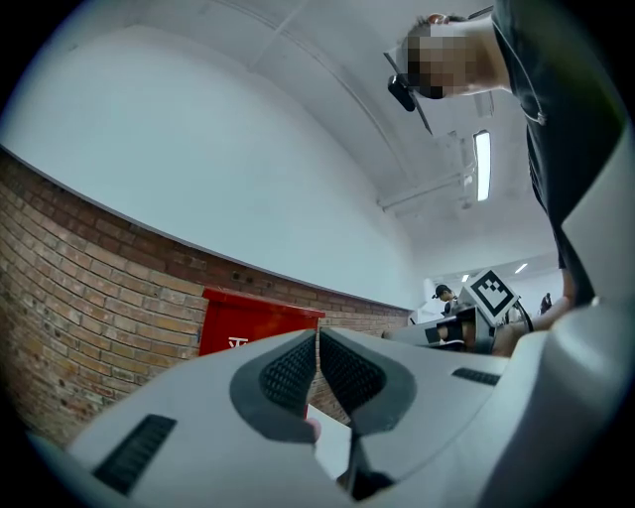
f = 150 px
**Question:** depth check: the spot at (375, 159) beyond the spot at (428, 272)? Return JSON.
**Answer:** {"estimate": false}

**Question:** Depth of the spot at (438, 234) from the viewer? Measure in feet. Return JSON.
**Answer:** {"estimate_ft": 9.4}

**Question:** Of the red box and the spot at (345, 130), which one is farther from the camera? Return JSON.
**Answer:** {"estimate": "spot at (345, 130)"}

